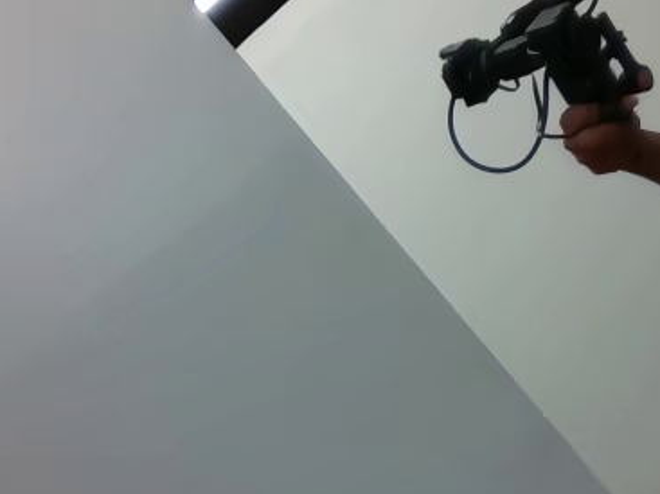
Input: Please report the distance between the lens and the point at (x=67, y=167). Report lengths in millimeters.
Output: 896mm, roughly.
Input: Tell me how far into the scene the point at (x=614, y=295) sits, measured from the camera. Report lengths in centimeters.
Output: It's about 216.9cm away.
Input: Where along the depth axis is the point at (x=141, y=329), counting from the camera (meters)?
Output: Approximately 0.852m.
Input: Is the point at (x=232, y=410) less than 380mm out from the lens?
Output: No.
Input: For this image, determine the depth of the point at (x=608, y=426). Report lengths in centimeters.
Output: The camera is 209.3cm from the point at (x=608, y=426).
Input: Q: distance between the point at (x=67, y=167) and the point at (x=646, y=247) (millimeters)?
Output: roughly 1531mm
